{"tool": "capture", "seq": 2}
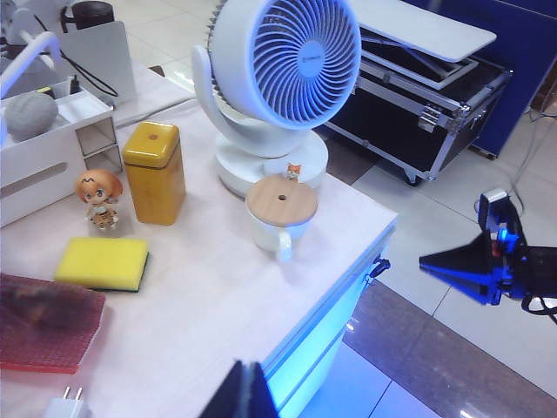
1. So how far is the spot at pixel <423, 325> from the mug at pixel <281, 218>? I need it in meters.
~1.074 m
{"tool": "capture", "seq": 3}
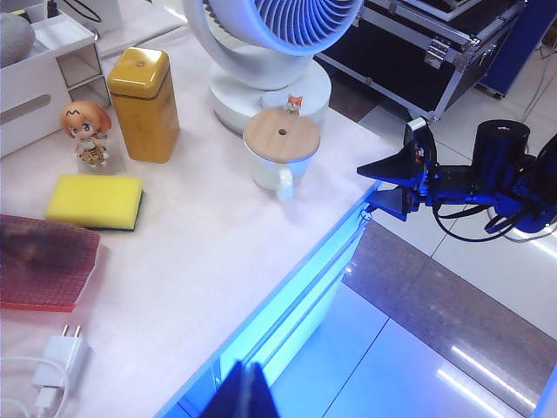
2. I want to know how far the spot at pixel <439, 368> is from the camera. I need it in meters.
~1.205 m
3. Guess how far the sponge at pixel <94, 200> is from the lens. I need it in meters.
~0.497 m
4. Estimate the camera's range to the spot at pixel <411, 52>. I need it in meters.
~1.643 m
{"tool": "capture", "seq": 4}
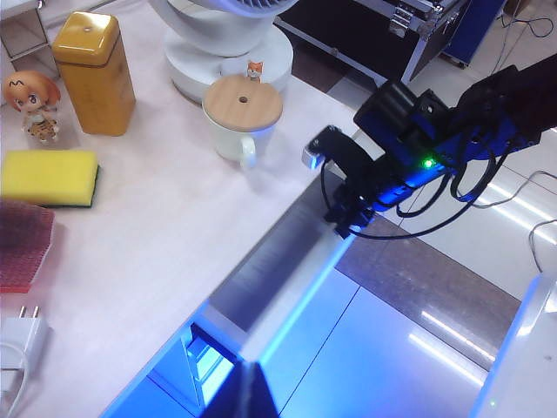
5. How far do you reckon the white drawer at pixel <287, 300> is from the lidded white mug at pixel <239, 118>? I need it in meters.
~0.236 m
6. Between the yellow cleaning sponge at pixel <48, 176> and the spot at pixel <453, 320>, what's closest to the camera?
the yellow cleaning sponge at pixel <48, 176>
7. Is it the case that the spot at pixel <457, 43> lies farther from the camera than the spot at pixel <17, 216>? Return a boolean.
true
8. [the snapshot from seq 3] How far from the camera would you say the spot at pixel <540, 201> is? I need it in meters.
~0.474 m
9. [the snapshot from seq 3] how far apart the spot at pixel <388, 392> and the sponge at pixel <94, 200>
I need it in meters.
~1.000 m
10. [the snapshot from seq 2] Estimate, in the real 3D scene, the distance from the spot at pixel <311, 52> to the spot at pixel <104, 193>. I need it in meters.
~0.346 m
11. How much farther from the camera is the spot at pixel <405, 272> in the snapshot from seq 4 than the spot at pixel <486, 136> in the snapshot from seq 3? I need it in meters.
0.865 m
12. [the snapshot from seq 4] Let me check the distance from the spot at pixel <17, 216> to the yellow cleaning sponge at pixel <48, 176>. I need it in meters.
~0.062 m
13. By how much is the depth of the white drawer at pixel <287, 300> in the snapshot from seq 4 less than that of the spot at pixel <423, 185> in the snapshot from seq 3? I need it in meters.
0.077 m
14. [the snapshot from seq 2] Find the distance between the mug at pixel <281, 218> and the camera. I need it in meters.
~0.545 m
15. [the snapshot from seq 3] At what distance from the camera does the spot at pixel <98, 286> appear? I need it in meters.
~0.461 m
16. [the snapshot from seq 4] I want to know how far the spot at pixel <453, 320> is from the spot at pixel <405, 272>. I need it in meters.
~0.213 m
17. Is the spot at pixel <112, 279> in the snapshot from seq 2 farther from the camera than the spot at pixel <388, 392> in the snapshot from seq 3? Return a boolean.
false
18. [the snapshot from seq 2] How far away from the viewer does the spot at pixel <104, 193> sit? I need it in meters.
~0.551 m
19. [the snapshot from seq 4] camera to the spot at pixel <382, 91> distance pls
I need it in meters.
~0.399 m
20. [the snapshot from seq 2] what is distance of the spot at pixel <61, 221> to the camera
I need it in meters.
~0.603 m
